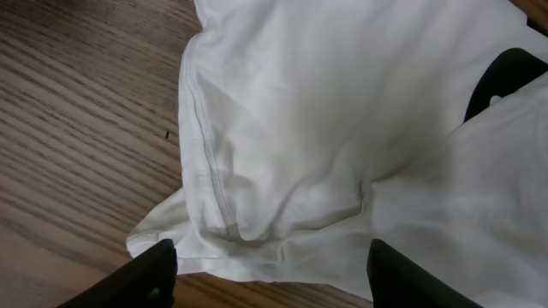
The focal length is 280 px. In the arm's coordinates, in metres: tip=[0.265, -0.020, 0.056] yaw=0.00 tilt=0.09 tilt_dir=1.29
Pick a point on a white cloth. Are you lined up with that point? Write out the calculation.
White cloth: at (328, 82)
Spot straight below the gripper: (270, 172)
Gap right in the image: about 0.030 m
Gap up in the image: about 0.049 m
Image right, in the arm's axes = (cos(yaw), sin(yaw)) = (cos(0.00), sin(0.00)) = (1.000, 0.000)
Image up, in the arm's axes = (-sin(yaw), cos(yaw)) = (0.000, 1.000)
Move = gap right * image right + gap up * image up = 0.030 * (1.000, 0.000) + 0.049 * (0.000, 1.000) = (0.030, 0.049) m
New position = tip + move = (0.265, -0.020) + (0.030, 0.049) = (0.295, 0.029) m
Length of the move = sqrt(0.030^2 + 0.049^2) = 0.057 m
Lined up (within 0.02 m)? 0.057 >= 0.02, so no
